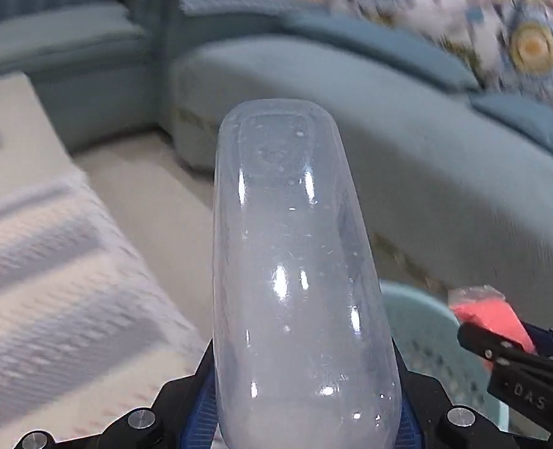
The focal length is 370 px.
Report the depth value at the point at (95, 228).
about 35.0 centimeters
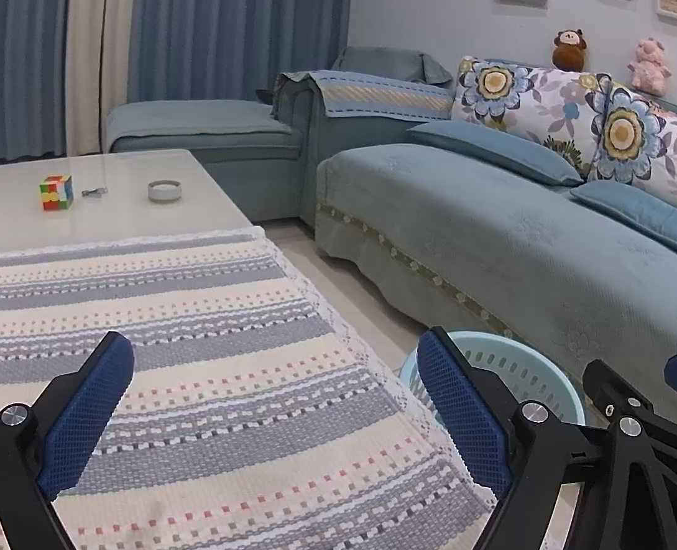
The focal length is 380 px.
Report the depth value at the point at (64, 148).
about 169.5 centimeters
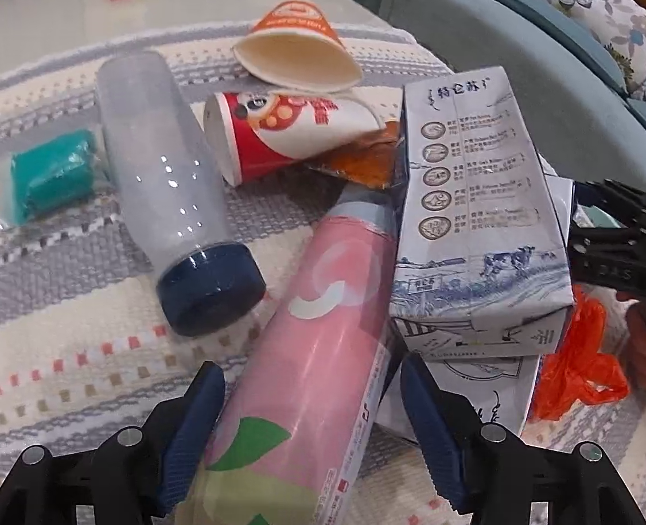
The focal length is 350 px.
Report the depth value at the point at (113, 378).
about 11.9 centimeters
